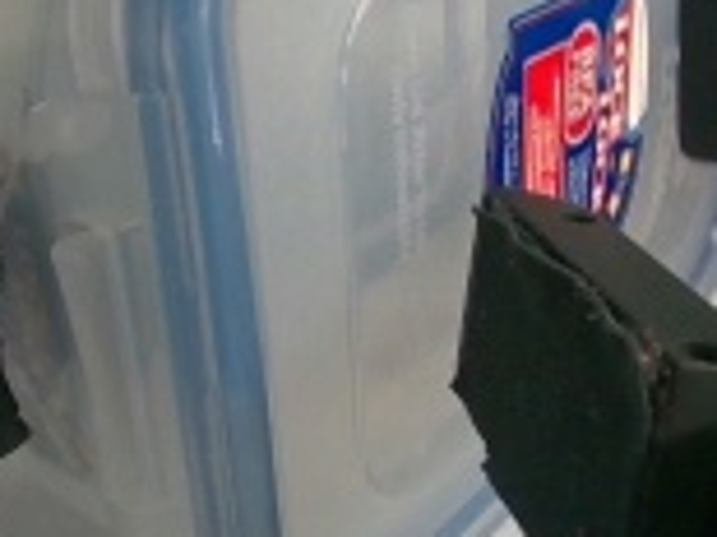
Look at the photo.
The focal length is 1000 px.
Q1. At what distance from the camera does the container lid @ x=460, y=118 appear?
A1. about 10.8 centimeters

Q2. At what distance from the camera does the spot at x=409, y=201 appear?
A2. about 10.4 centimeters

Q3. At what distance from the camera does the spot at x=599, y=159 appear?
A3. about 14.6 centimeters

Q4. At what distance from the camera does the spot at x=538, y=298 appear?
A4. about 9.0 centimeters

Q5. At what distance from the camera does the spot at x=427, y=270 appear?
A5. about 10.9 centimeters

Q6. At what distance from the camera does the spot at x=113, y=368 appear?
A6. about 8.7 centimeters

